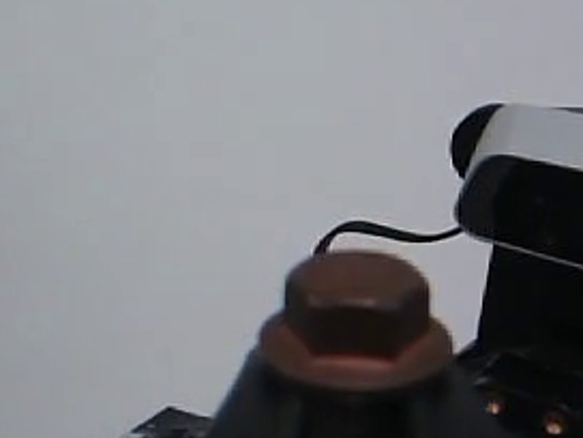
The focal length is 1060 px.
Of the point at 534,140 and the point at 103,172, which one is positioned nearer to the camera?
the point at 534,140

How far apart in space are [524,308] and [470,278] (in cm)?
51.0

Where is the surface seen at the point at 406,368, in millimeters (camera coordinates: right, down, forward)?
(11, 14, 99)

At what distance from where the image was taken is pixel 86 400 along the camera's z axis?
2.718 feet

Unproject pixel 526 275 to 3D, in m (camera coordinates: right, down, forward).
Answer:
(0.052, 0.013, 0.237)

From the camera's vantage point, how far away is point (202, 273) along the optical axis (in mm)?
777

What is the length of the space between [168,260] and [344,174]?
146 mm

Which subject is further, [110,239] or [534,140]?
[110,239]

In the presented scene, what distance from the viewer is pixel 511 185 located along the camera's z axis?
213 mm

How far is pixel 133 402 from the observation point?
0.824m

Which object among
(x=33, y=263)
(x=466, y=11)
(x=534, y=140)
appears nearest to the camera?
(x=534, y=140)

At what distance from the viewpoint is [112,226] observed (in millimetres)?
773

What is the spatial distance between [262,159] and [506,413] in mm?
541

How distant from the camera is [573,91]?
682 millimetres

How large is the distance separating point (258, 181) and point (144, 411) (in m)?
0.208

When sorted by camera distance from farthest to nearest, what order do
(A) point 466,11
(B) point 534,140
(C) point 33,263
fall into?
1. (C) point 33,263
2. (A) point 466,11
3. (B) point 534,140

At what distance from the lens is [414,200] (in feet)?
2.402

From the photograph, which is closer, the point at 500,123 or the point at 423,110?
the point at 500,123

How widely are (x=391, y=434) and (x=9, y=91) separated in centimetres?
69.0

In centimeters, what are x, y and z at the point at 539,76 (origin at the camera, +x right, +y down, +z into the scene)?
(16.2, -9.3, 68.2)

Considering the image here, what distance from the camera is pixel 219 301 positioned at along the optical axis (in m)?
0.783

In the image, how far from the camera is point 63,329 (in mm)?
810

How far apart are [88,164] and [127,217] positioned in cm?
4.7
